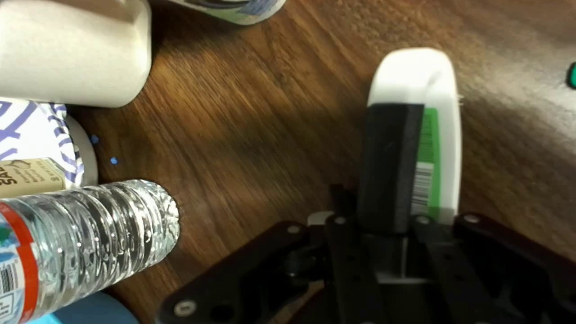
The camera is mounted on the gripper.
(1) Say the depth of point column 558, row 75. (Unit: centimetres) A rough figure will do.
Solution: Around 15 cm
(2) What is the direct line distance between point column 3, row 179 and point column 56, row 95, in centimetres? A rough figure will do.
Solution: Around 9 cm
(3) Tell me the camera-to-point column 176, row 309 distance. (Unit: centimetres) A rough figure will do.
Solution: Around 8 cm
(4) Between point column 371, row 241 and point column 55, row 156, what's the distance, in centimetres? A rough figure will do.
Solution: Around 30 cm
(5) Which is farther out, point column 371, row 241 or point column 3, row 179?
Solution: Point column 3, row 179
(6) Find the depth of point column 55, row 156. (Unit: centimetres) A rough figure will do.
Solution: Around 29 cm
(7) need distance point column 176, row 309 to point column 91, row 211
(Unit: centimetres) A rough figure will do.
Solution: Around 14 cm
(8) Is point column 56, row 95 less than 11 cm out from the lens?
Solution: No
